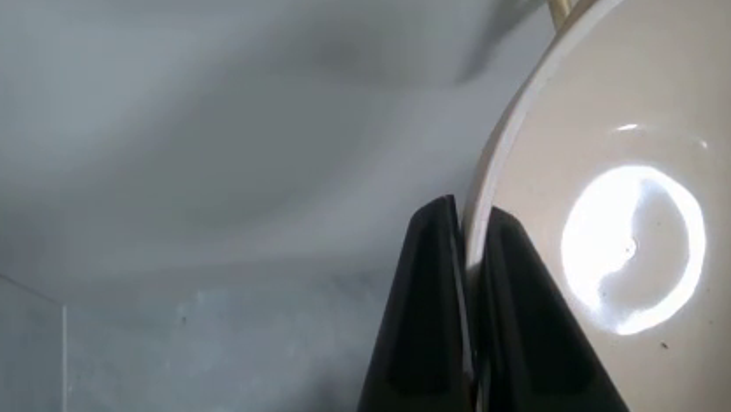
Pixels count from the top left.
Which is at a greater distance from the camera, the spot at 269,270 or the spot at 72,323? Answer in a sentence.
Answer:
The spot at 72,323 is the farther one.
Give me the range from the camera to the spot at 383,151. Answer in a sentence.
Answer:
The depth is 344 millimeters.
In this image, which is closer: the spot at 323,340 or the spot at 481,56? Answer in a sentence.
Answer:
Pretty sure it's the spot at 481,56.
